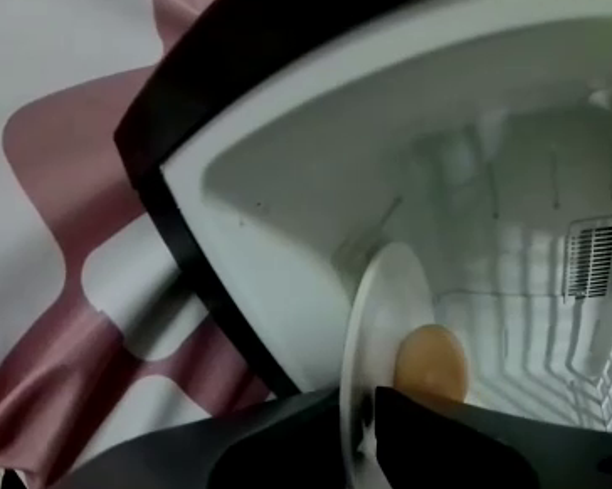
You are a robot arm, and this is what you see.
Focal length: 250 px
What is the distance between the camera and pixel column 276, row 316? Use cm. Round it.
9 cm, roughly.
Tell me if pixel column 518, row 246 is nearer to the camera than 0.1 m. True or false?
false
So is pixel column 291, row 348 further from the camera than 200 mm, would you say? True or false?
false
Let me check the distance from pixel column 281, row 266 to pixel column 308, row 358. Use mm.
Approximately 38 mm.
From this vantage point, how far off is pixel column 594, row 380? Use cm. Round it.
Close to 16 cm.
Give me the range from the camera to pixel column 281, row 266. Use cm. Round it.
Estimated at 9 cm.
